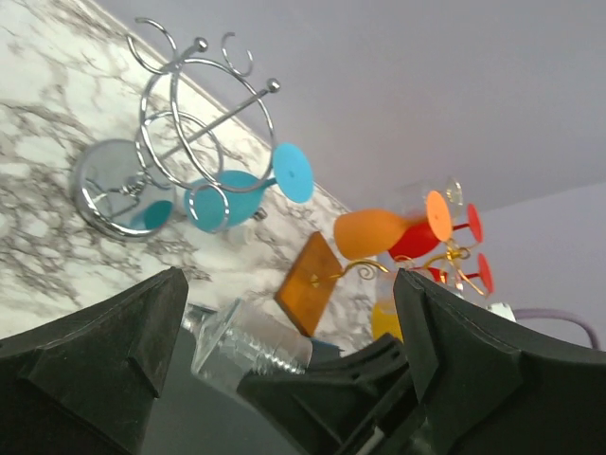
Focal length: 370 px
(1) In this picture, how far from the camera is the point at <507, 58>?
Solution: 59 centimeters
(2) Check the photo: how much farther is the point at <564, 63> than the point at <90, 134>?
Solution: 8 centimeters
(3) dist the point at <260, 379> to the point at <121, 423>?
Solution: 17 centimeters
